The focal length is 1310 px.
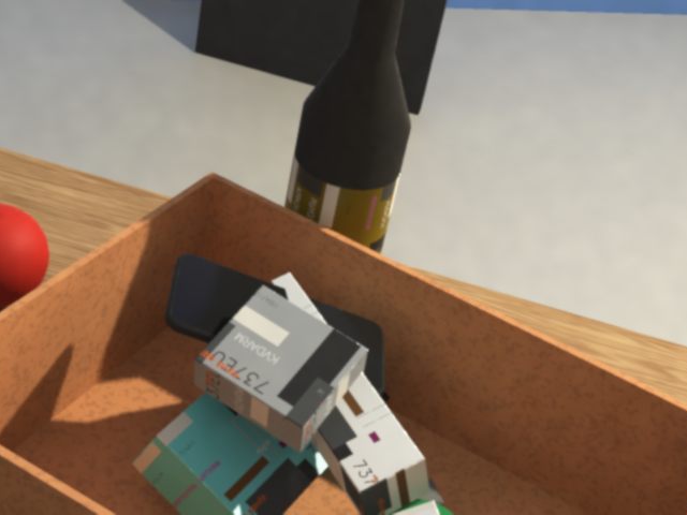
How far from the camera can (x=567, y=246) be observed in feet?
9.412

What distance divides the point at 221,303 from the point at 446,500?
0.205 m

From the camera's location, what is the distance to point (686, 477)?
832 millimetres

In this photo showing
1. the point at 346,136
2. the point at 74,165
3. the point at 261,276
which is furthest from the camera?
the point at 74,165

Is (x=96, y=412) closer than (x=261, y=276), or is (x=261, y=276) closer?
(x=96, y=412)

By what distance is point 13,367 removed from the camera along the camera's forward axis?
80.0cm

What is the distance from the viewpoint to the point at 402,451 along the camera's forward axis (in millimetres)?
758

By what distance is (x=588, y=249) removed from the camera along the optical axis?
2.874 m

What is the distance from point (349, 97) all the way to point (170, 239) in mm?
162

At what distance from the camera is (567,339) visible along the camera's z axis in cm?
104.7

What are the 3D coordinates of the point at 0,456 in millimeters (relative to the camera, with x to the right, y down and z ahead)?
(-177, 103, 682)

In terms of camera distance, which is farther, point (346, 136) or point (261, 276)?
point (261, 276)

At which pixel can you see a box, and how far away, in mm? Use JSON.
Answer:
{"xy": [279, 367], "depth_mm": 771}

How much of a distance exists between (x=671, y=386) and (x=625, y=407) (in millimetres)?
204

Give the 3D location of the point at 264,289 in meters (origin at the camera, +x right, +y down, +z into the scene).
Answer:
(-0.048, 0.019, 0.804)

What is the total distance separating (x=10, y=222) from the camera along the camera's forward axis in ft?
3.039

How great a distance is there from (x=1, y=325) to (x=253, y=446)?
0.168m

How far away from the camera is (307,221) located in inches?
35.52
